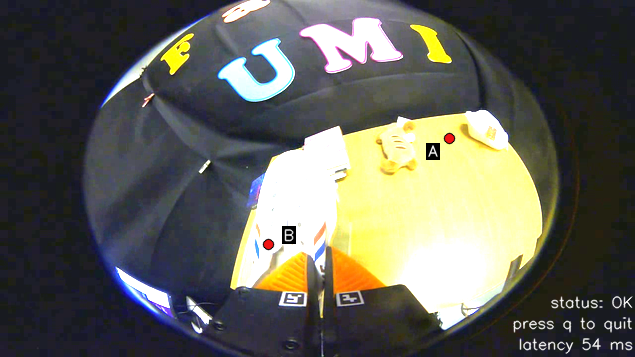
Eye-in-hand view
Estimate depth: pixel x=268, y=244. Approx. 0.128 m
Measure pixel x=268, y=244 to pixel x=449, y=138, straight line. Approx. 0.682 m
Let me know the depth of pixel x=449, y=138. Approx. 0.456 m
